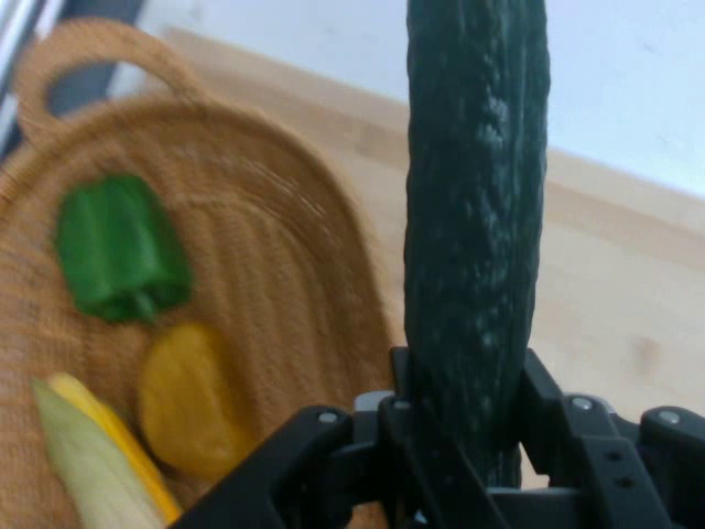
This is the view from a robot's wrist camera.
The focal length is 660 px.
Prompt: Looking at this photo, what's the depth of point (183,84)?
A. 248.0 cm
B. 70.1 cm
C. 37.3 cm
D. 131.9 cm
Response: C.

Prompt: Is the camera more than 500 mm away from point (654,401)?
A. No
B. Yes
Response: A.

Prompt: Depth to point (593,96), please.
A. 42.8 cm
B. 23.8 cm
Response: A.

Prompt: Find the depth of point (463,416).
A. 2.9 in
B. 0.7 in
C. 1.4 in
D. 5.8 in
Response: D.

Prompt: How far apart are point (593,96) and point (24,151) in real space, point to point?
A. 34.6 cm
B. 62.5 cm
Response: A.

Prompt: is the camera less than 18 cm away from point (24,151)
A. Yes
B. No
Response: B.

